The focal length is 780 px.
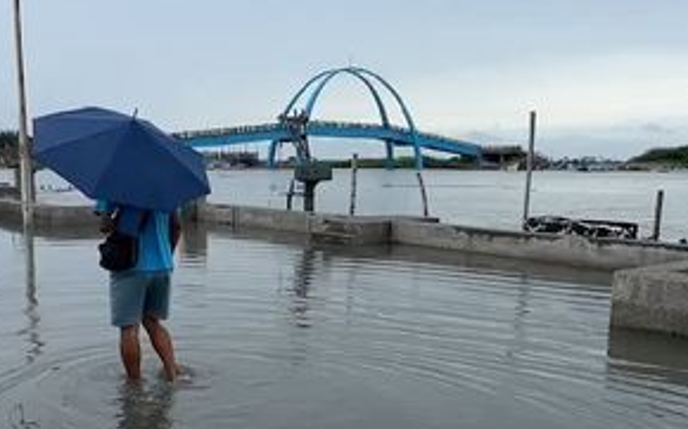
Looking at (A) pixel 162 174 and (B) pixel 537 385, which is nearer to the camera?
(A) pixel 162 174

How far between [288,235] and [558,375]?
1325cm

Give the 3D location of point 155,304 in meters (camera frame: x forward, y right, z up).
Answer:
(5.94, -1.48, -0.71)

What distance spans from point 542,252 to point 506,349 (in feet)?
27.1

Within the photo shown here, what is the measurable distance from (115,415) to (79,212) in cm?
1723

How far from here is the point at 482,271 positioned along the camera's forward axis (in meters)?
14.3

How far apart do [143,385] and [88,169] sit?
1.84 m

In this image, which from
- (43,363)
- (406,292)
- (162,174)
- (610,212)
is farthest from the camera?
(610,212)

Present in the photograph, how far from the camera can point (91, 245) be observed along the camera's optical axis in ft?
54.3

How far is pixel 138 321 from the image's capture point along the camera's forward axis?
19.1 feet

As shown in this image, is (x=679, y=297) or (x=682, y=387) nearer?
(x=682, y=387)

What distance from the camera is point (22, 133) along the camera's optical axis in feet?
61.8

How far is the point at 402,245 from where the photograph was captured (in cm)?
1845

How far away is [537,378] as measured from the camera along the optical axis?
699 centimetres

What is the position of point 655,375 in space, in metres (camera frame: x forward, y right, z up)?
(7.34, 2.72, -1.45)

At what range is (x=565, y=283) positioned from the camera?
13.2 meters

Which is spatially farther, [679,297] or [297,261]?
[297,261]

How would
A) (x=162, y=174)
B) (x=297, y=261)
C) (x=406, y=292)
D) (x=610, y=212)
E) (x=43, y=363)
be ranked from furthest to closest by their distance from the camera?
(x=610, y=212) → (x=297, y=261) → (x=406, y=292) → (x=43, y=363) → (x=162, y=174)

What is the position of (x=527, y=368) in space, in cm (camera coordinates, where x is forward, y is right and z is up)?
(730, 163, -141)

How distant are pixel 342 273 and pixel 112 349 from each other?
6.51 m

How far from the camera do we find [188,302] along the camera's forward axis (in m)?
9.86

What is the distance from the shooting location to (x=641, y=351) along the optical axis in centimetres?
830

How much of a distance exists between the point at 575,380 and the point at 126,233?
4.05 m
